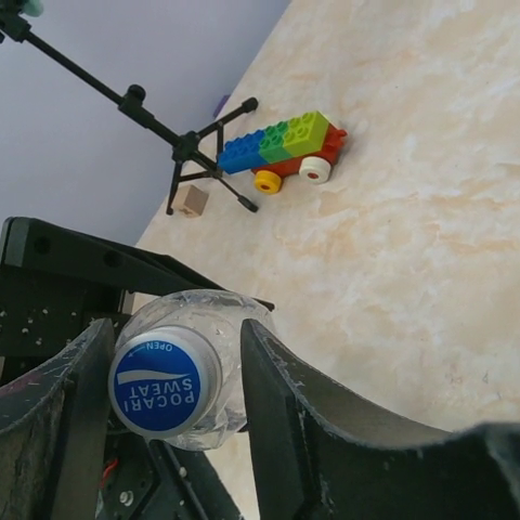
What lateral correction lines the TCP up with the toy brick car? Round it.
0.10m to the right

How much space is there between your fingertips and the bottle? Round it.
approximately 0.02m

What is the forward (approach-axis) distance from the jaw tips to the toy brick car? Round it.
approximately 0.28m

